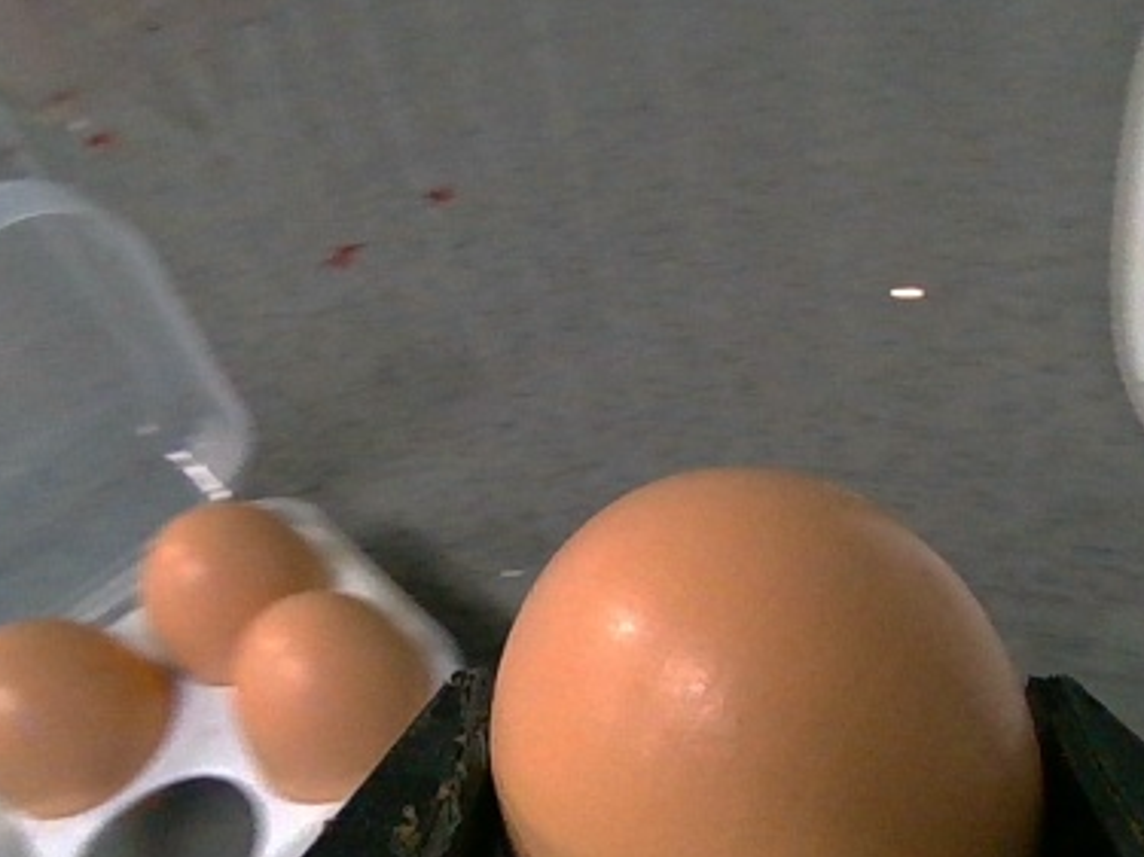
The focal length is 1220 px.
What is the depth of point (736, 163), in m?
0.46
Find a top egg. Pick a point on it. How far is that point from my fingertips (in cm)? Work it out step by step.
Where the fingertips would meet: at (732, 717), depth ≈ 10.0 cm
Top egg: at (224, 559), depth ≈ 27.5 cm
Ahead = object depth − fingertip depth = 27.5 − 10.0 = 17.5 cm
Right of the fingertips ≈ -10.2 cm
Down from the fingertips ≈ 0.4 cm
Distance = √(ahead² + right² + down²) = √(17.5² + (-10.2)² + 0.4²) = 20.3 cm
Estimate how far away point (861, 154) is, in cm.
44.3
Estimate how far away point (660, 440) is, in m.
0.36
